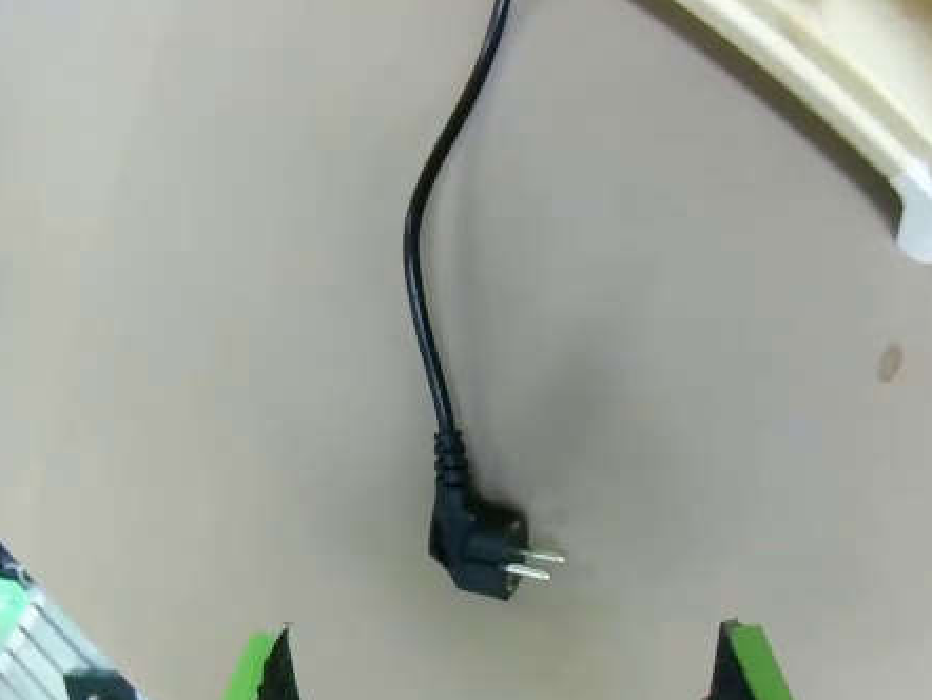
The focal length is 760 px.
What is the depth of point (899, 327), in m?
0.29
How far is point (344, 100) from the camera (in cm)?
31.2
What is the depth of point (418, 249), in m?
0.31
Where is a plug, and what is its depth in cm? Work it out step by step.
Pixel: (477, 536)
Opposite edges: (434, 556), (495, 504)
Span in pixels = √((495 - 434)² + (556 - 504)²) = 80 px
Actual span ≈ 3.3 cm
Distance from the camera = focal length × actual span / span in pixels = 760 × 3.3 / 80 = 31.4 cm
